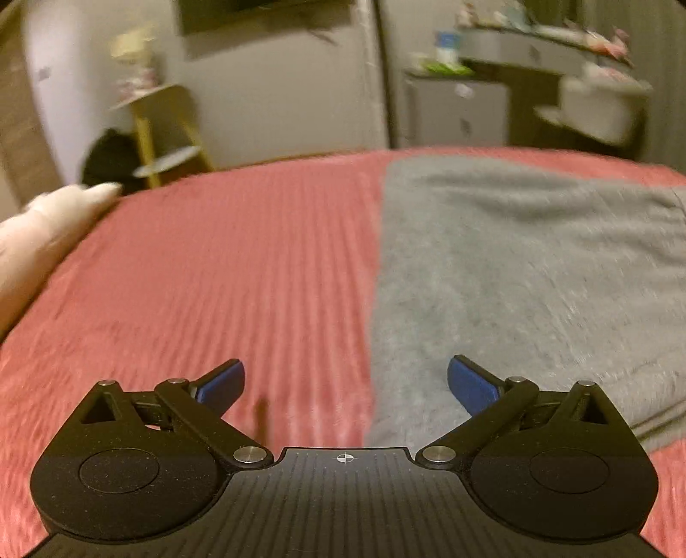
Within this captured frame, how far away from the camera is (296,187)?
36.8cm

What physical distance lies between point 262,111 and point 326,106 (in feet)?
1.305

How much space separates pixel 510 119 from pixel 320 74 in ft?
3.488

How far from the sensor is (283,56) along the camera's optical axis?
1493 mm

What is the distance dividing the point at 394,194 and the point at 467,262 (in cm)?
7.9

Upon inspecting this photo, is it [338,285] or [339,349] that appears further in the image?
[338,285]

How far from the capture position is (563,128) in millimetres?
1097

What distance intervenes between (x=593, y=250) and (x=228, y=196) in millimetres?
390

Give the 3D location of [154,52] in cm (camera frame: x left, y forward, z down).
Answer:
(123.3, 139.8, -148.7)

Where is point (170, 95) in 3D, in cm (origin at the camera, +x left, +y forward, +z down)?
(113.3, 161.3, -121.9)

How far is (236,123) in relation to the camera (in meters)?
1.767

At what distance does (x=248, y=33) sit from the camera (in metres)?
1.390

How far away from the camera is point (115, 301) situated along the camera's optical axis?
10.06 inches

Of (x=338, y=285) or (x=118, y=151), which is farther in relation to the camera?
(x=118, y=151)

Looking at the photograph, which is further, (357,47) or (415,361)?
(357,47)

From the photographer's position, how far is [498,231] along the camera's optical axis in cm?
18.8

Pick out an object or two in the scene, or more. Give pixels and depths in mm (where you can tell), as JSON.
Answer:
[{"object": "pink ribbed bedspread", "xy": [222, 274], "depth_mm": 263}, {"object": "white plush pillow", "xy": [38, 231]}]

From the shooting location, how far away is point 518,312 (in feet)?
0.482
